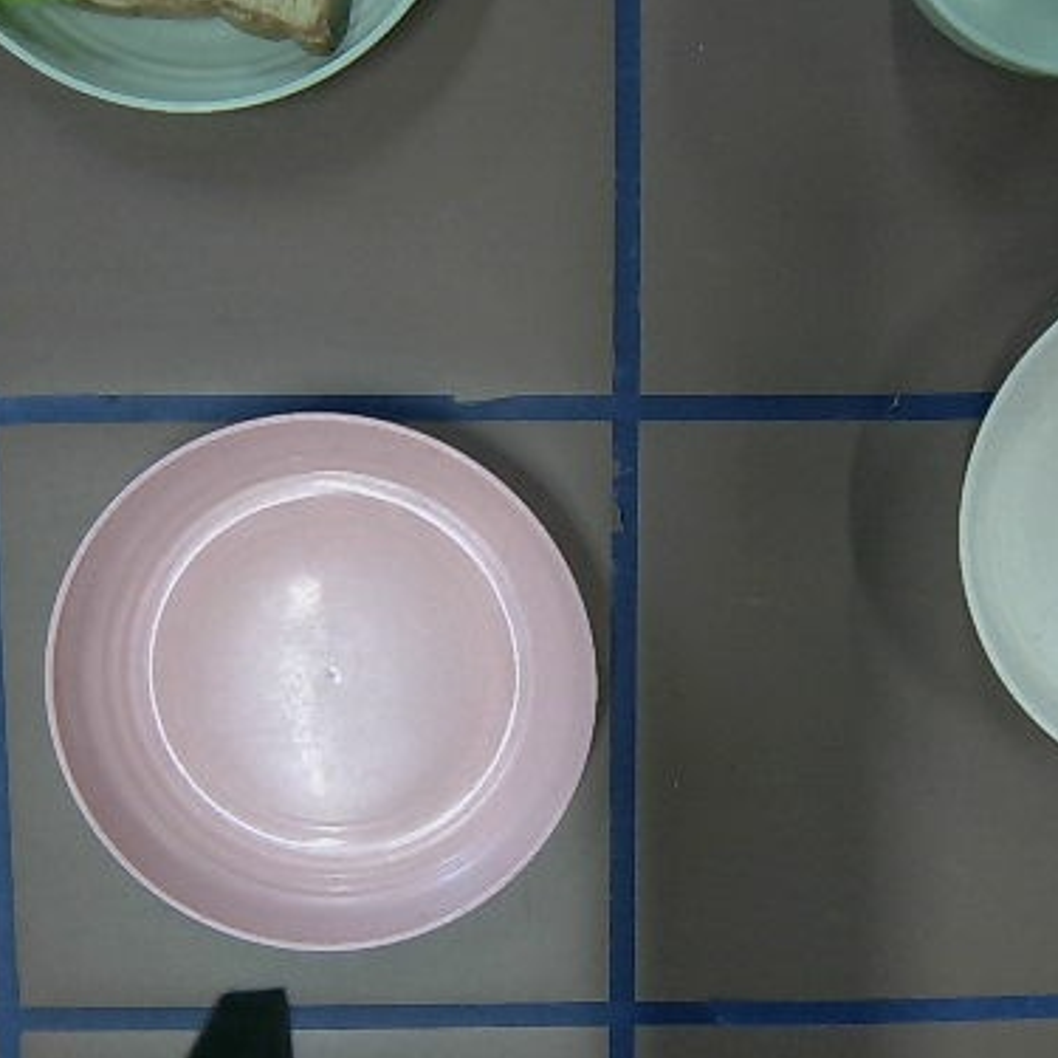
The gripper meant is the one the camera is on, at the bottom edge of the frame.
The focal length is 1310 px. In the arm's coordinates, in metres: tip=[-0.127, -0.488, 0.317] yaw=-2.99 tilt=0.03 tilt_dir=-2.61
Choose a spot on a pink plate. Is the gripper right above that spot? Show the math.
Pink plate: at (325, 678)
Where the gripper would land: (594, 604)
Offset right in the picture ≈ -0.103 m
Offset up in the picture ≈ -0.026 m
Picture right, in the arm's axes = (cos(yaw), sin(yaw)) = (cos(-2.99), sin(-2.99)) = (-0.989, -0.151)
Picture up, in the arm's axes = (-sin(yaw), cos(yaw)) = (0.151, -0.989)
Move = offset right * picture right + offset up * picture up = -0.103 * (-0.989, -0.151) + (-0.026) * (0.151, -0.989) = (0.098, 0.041) m
New position = tip + move = (-0.127, -0.488) + (0.098, 0.041) = (-0.029, -0.447) m
Distance to move = sqrt(0.098^2 + 0.041^2) = 0.106 m
Lined up (within 0.02 m)? 0.106 >= 0.02, so no
